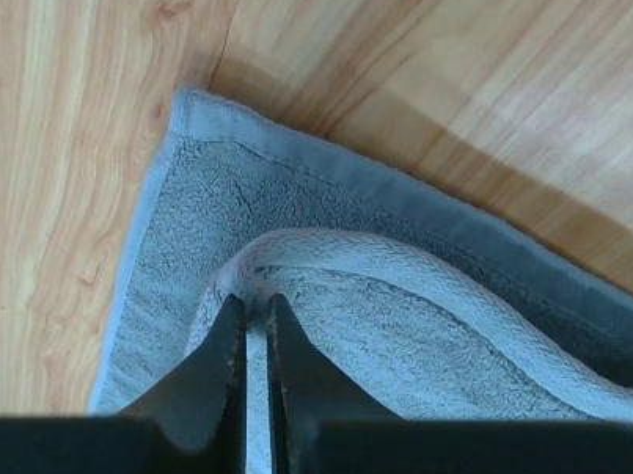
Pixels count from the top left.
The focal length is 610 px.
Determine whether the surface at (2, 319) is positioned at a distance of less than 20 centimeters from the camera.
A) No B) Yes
A

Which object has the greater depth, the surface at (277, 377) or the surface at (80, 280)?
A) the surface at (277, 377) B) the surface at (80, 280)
B

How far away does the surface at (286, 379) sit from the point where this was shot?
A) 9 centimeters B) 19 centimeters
A

